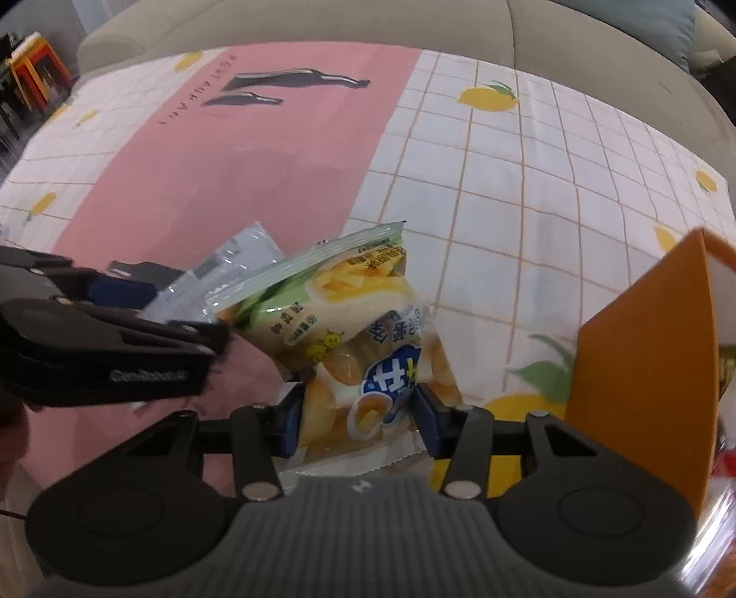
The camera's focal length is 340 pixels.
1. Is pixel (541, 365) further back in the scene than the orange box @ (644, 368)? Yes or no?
yes
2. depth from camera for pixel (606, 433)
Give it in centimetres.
12.0
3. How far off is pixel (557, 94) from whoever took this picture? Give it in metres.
0.299
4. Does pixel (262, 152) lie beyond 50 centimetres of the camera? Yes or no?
no
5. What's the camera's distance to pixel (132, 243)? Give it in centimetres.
23.0
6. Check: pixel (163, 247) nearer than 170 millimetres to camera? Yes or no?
no
